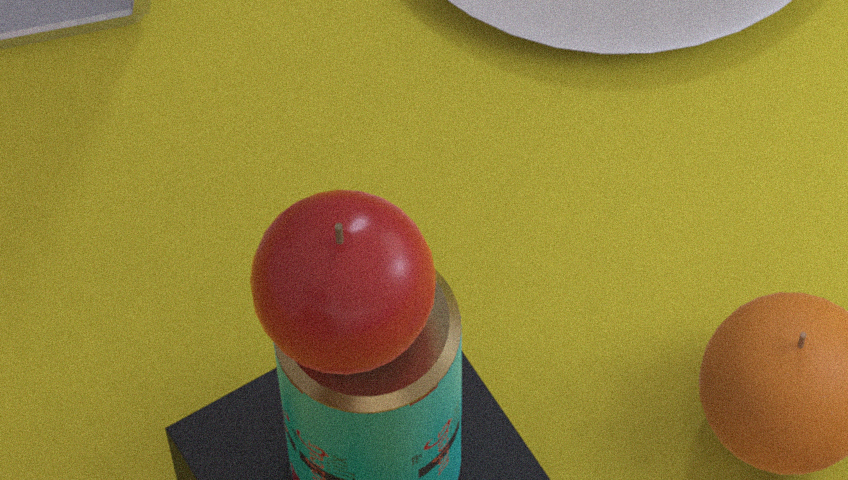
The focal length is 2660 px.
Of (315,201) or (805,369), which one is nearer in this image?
(315,201)

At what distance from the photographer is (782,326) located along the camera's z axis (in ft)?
3.535

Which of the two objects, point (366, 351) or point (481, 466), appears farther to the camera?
point (481, 466)

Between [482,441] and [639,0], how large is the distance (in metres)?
0.275

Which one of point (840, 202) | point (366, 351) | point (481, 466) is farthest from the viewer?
point (840, 202)

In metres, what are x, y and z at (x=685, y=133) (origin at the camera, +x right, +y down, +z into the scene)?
(0.118, -0.048, 1.201)

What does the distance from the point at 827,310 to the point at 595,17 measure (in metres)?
0.204

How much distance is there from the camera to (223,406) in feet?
3.433

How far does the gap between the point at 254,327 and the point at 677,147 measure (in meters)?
0.208

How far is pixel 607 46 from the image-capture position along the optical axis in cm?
120.6

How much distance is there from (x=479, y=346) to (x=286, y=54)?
0.173m

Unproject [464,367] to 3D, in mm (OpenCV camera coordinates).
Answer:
(16, 50, 1053)

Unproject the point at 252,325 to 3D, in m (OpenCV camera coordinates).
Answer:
(-0.075, 0.037, 1.157)

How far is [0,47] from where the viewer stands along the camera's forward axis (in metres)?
1.222

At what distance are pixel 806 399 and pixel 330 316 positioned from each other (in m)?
0.269

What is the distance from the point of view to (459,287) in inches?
45.86

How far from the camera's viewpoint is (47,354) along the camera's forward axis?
1.151 meters

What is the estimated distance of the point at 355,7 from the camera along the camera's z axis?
123.5 centimetres

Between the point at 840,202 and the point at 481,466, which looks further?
the point at 840,202

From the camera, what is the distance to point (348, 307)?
87.2 cm

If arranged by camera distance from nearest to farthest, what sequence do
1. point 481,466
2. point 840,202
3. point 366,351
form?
point 366,351 < point 481,466 < point 840,202

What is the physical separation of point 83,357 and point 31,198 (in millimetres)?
84

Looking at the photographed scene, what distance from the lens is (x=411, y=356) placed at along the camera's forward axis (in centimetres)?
92.0
